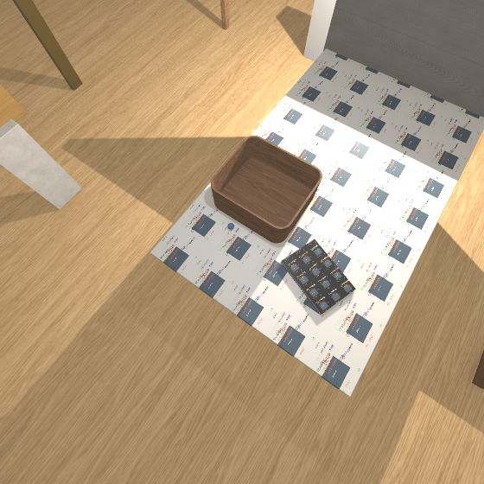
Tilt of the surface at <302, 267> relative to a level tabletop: 0 degrees
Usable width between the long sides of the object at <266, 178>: 28.6 centimetres
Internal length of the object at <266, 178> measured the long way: 32.5 centimetres
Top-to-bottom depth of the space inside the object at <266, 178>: 13.2 centimetres
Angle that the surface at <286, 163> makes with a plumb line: 0 degrees
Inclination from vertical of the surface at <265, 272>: 90 degrees
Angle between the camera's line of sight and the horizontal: 69 degrees
